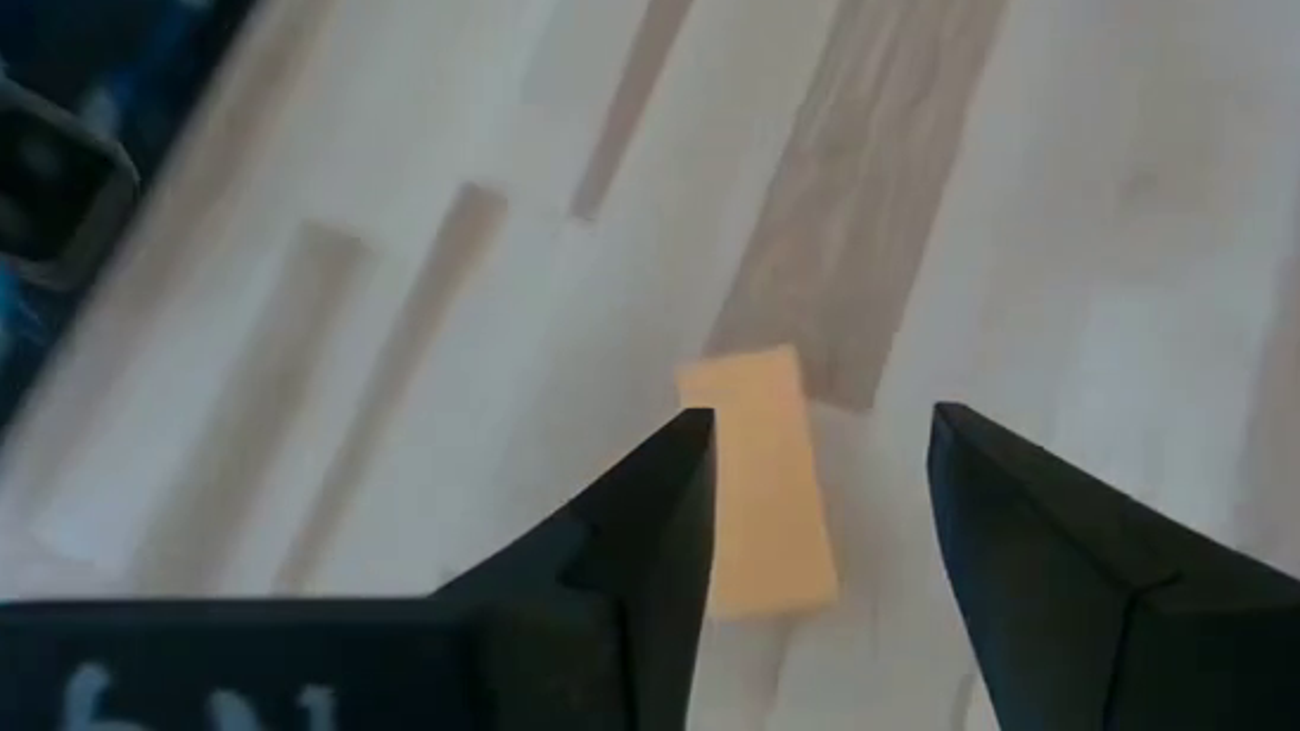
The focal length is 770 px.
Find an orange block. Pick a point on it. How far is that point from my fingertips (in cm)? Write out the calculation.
Where the fingertips would meet: pixel (823, 441), depth ≈ 10.9 cm
Orange block: pixel (760, 516), depth ≈ 18.8 cm
Forward = object depth - fingertip depth = 18.8 - 10.9 = 7.9 cm
Right of the fingertips ≈ -0.8 cm
Down from the fingertips ≈ 3.2 cm
Distance = √(forward² + right² + down²) = √(7.9² + (-0.8)² + 3.2²) = 8.6 cm
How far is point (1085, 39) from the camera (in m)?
0.231
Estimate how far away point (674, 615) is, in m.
0.077
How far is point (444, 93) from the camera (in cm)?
25.6
